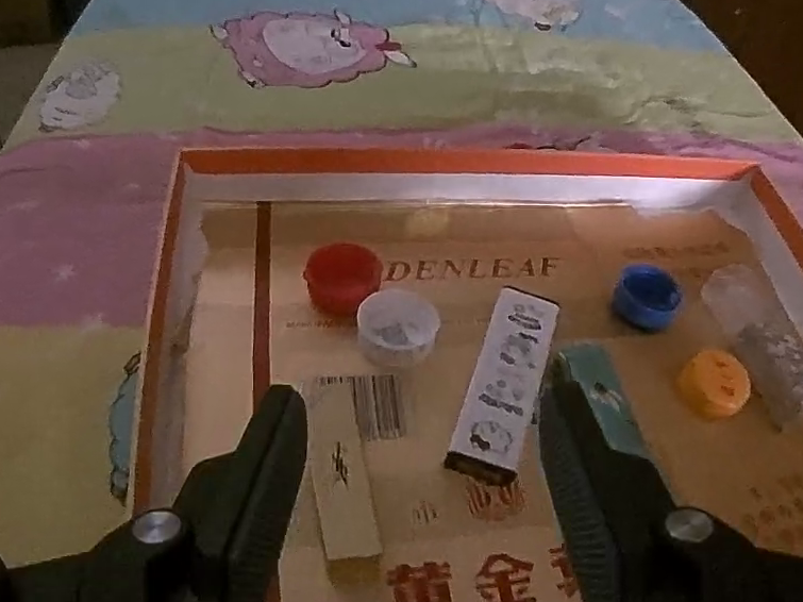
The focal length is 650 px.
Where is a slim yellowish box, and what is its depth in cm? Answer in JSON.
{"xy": [346, 495], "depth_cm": 18.7}
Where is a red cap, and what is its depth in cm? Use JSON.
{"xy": [343, 277], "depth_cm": 25.7}
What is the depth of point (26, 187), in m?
0.28
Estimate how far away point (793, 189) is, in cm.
37.9
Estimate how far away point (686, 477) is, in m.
0.22
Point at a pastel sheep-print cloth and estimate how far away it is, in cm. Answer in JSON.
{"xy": [394, 85], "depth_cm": 38.9}
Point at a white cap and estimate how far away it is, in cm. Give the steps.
Position in the image: (399, 327)
Opposite edges: (356, 327), (440, 327)
Apparent size = 440 - 356 = 84 px
Physical size: about 3.1 cm
Distance = focal length * physical size / apparent size = 650 * 3.1 / 84 = 24.0 cm
